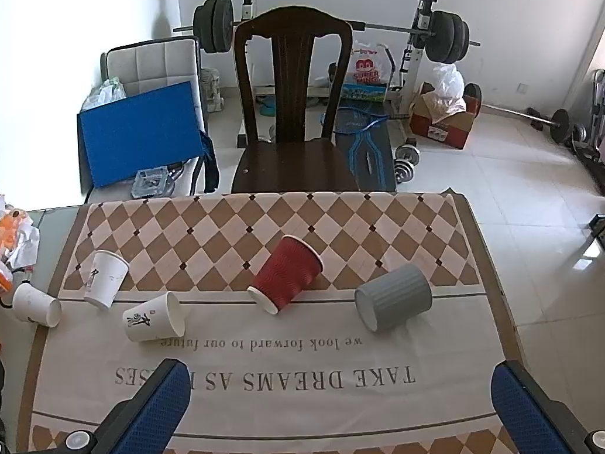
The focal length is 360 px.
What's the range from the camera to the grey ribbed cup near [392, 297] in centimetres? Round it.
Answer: ~53 cm
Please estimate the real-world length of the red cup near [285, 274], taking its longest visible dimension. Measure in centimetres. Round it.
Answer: ~12 cm
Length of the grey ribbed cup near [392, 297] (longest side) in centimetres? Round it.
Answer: ~12 cm
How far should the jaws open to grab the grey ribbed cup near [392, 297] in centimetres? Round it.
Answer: ~8 cm
